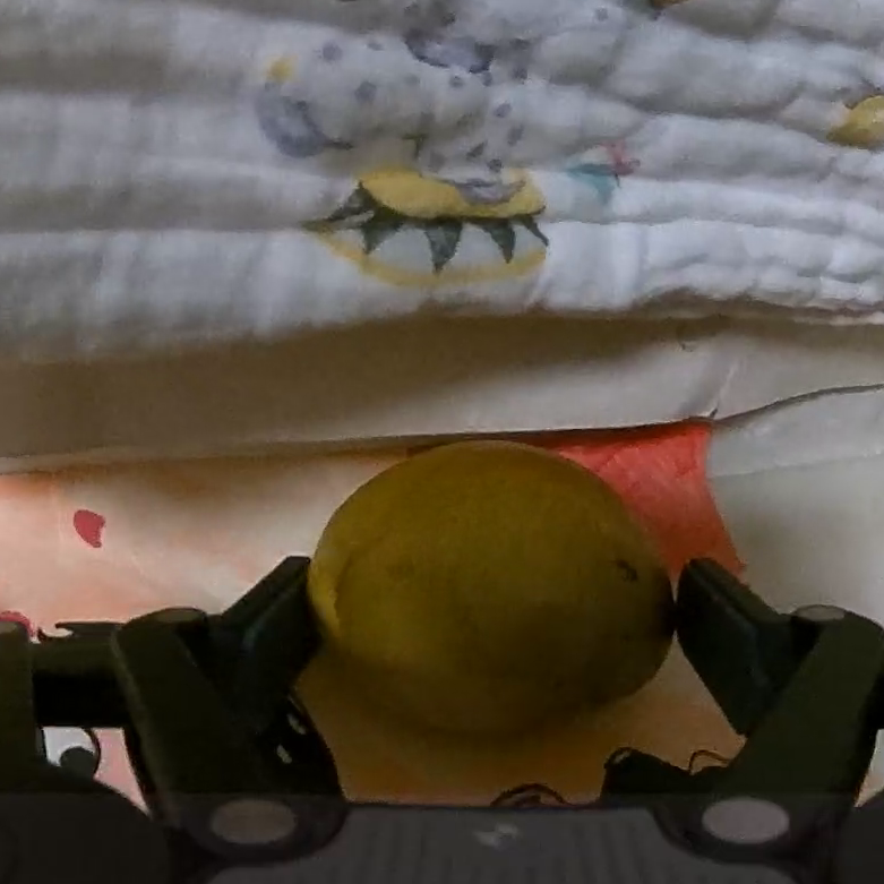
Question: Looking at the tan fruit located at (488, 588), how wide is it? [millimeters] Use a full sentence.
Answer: The breadth of the tan fruit located at (488, 588) is about 56 millimeters.

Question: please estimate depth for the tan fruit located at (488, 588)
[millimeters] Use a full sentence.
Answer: The range from the camera to the tan fruit located at (488, 588) is 126 millimeters.

